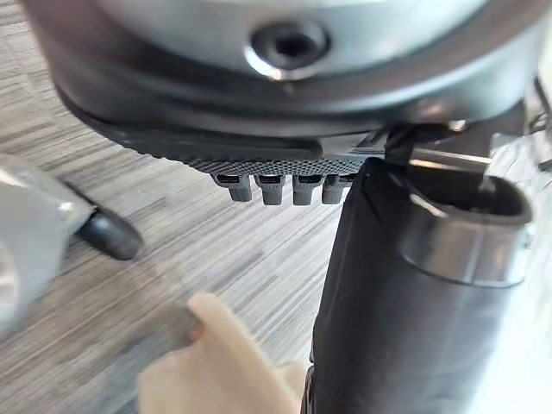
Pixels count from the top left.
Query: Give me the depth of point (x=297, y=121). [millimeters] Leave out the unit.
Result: 55
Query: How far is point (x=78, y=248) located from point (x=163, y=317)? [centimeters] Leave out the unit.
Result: 21.3
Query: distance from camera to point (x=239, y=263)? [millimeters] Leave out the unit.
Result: 641
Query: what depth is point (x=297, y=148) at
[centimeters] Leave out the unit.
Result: 6.8
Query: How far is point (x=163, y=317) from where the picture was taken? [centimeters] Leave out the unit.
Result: 54.5
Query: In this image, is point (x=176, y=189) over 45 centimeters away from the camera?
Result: yes
